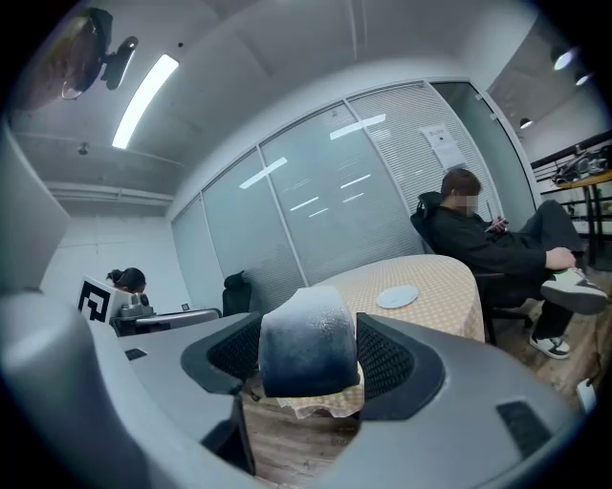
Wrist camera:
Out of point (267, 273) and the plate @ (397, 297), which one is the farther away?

point (267, 273)

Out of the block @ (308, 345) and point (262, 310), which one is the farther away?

point (262, 310)

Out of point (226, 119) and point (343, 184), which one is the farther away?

point (226, 119)

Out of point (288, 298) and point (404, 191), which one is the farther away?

point (288, 298)

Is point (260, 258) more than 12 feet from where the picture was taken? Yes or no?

no

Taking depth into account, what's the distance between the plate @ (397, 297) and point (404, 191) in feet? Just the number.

3.4

